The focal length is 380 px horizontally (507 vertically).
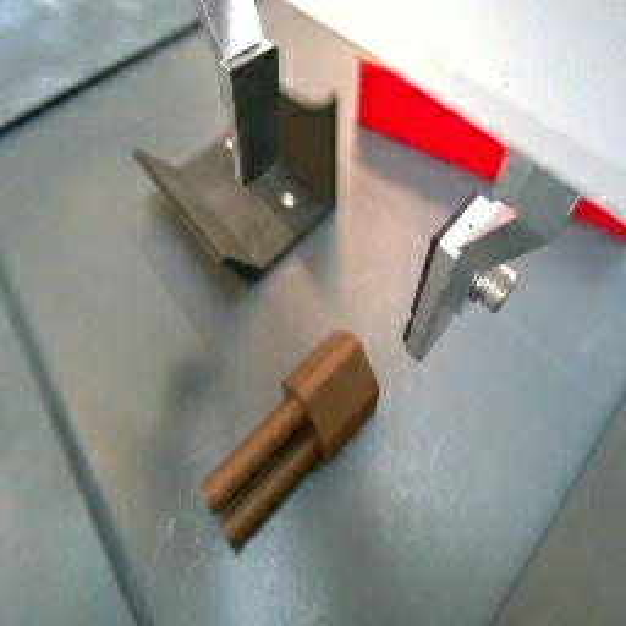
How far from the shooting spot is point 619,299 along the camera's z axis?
0.843 feet

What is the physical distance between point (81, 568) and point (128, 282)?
6.04 inches

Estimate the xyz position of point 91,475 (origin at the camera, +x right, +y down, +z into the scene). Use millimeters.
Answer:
(-126, 71, 223)

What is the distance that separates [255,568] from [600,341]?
0.778 ft

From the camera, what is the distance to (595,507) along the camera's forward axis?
7.26 inches

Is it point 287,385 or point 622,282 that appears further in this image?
point 622,282

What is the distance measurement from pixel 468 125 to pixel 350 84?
137 millimetres

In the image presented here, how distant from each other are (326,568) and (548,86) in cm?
18.6

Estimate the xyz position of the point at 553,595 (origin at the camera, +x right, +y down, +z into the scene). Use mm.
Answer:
(110, 93, 168)

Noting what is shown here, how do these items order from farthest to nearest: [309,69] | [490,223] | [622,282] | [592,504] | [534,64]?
[309,69] → [622,282] → [592,504] → [490,223] → [534,64]

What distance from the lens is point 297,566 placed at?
19.6 centimetres

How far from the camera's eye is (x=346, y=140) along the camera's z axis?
0.348 metres

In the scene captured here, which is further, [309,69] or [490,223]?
[309,69]

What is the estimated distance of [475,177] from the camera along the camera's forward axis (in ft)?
1.038

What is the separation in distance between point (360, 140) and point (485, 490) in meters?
0.241

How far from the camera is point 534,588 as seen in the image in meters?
0.175

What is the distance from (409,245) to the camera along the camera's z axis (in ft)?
0.945

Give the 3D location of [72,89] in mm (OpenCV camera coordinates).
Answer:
(-246, -179, 399)

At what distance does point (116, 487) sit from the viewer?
0.718 ft

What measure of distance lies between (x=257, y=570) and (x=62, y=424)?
0.470ft

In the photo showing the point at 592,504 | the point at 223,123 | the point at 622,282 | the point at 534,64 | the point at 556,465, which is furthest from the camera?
the point at 223,123

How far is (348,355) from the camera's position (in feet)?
0.678
